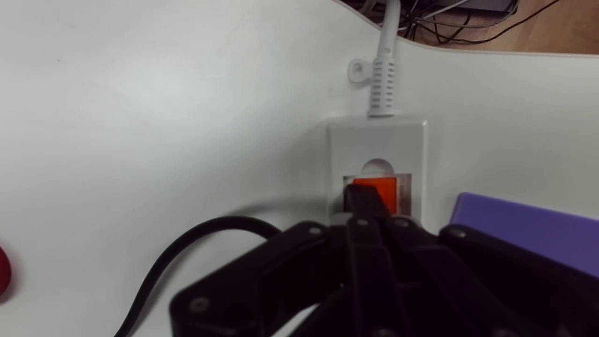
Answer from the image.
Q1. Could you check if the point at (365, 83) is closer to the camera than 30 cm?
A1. yes

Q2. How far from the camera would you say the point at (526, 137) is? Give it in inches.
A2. 7.5

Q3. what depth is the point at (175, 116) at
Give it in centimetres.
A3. 19.3

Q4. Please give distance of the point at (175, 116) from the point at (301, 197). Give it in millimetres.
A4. 85

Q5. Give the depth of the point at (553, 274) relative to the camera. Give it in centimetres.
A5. 9.9

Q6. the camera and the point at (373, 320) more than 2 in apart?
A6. yes

